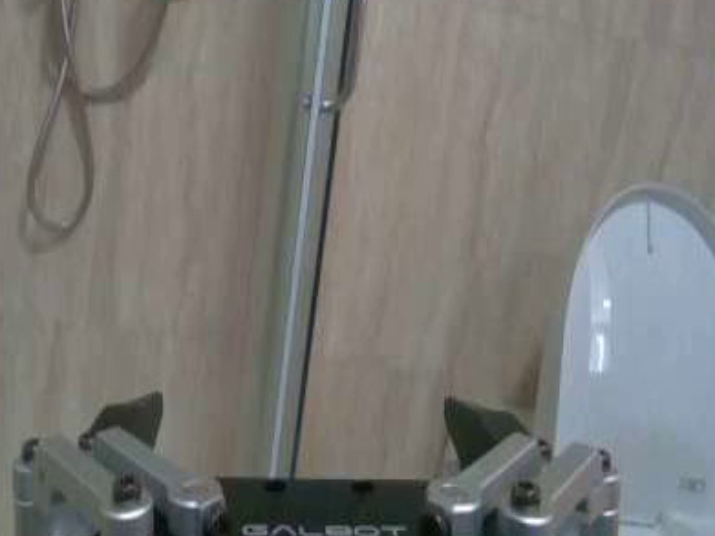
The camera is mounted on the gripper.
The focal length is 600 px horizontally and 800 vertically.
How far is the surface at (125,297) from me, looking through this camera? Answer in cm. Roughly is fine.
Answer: Around 113 cm.
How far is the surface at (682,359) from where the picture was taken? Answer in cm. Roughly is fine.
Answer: Around 111 cm.
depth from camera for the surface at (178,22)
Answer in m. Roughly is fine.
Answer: Around 1.07 m.
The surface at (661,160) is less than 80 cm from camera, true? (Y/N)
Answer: N.
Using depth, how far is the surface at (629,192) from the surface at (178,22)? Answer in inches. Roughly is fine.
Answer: Around 33 in.
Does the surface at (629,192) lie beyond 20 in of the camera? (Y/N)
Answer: Y.
